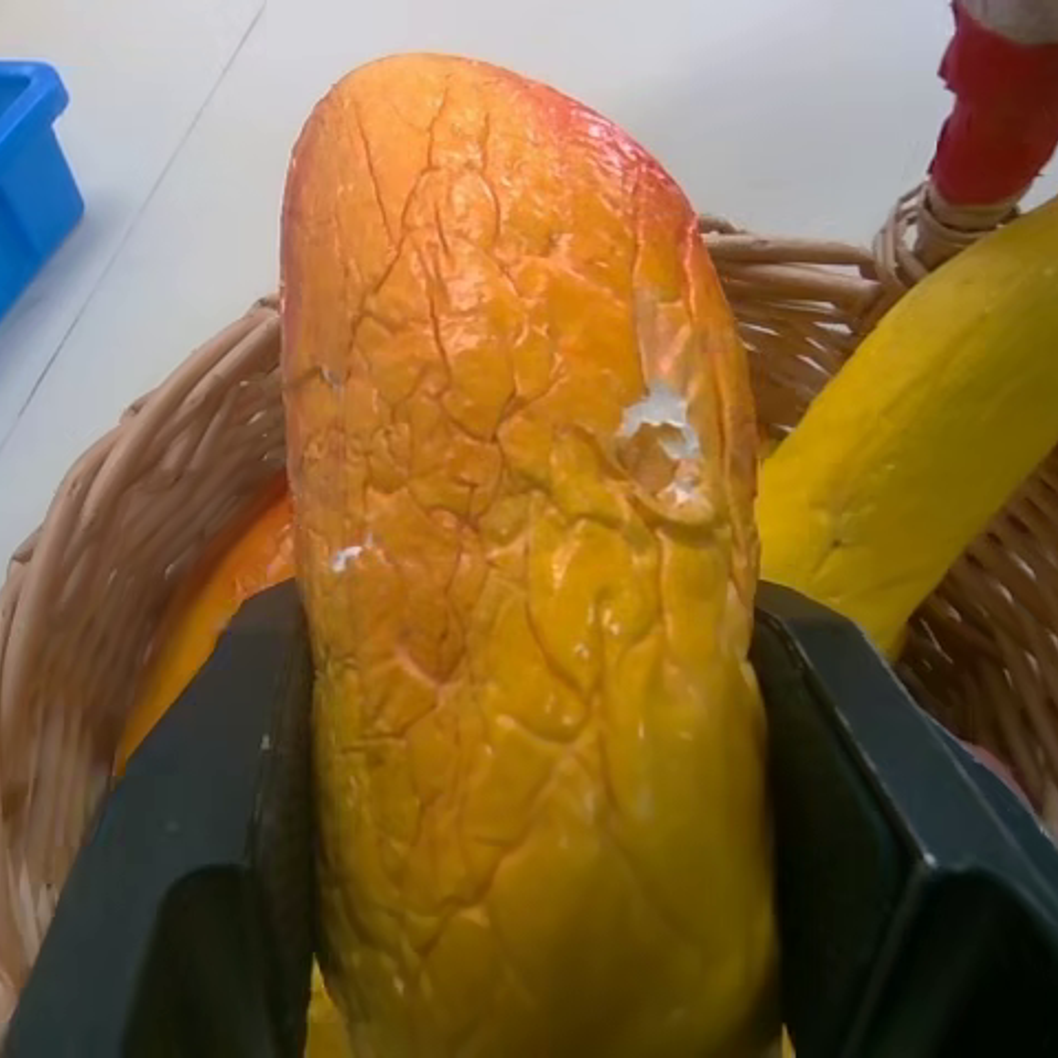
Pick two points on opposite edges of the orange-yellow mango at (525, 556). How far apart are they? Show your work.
Actual size ≈ 3.9 cm
Endpoints: (297, 564), (757, 548)
Size in the image = √((757 - 297)² + (564 - 548)²) = 460 px
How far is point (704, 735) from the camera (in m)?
0.06
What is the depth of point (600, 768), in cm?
6.1
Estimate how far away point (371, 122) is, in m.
0.08
